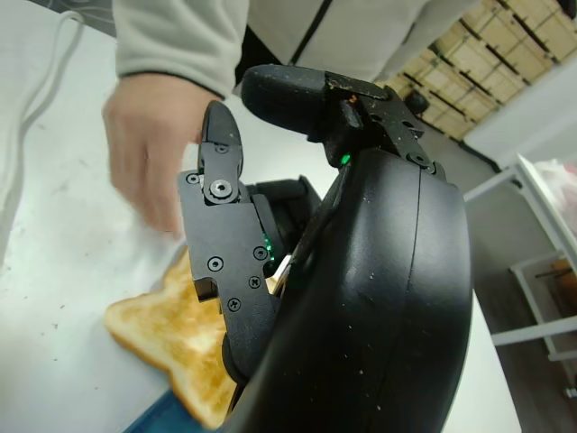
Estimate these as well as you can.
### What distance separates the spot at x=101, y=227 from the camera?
25.1 centimetres.

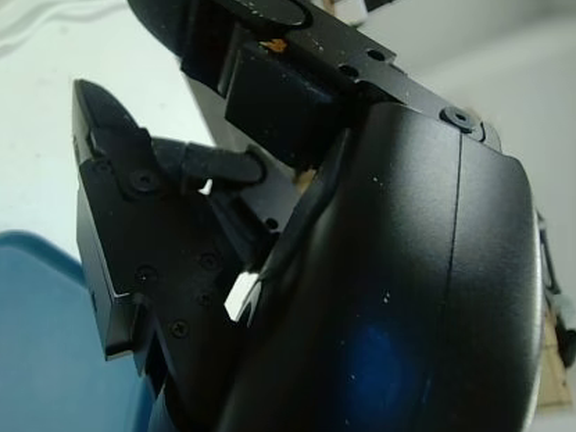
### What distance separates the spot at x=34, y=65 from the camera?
30.6 centimetres.

